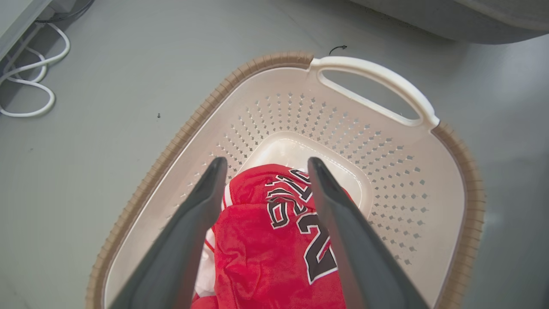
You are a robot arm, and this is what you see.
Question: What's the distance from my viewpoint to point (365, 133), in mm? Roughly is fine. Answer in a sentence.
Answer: In this image, the depth of point (365, 133) is roughly 227 mm.

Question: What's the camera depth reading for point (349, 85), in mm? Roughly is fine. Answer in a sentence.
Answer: The distance between the camera and point (349, 85) comes out to 345 mm.

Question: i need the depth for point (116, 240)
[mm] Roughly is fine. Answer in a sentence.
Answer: From the lens, point (116, 240) is about 169 mm away.

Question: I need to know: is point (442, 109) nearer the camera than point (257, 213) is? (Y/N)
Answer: N

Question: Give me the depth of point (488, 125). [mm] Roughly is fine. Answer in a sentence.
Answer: The distance from the camera to point (488, 125) is 314 mm.

